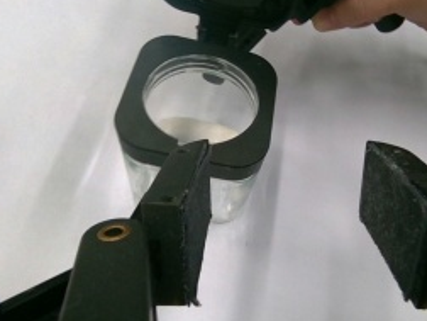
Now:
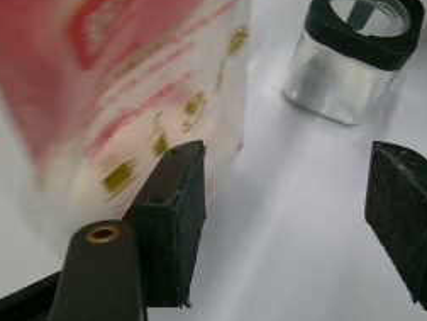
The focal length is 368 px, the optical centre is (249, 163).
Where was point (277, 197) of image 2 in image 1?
out of view
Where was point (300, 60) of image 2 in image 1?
hidden
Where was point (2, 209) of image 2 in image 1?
out of view
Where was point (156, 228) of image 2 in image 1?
on the gripper
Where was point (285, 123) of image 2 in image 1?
hidden
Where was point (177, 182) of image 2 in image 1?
on the gripper
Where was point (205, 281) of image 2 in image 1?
out of view
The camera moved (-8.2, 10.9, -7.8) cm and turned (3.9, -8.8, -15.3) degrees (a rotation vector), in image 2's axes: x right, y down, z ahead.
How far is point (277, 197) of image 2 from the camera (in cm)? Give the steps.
Same point in image 1: out of view, so can't triangulate
Depth ≈ 25.2 cm
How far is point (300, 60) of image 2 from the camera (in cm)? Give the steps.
Same point in image 1: hidden, so can't triangulate
Depth ≈ 26.2 cm
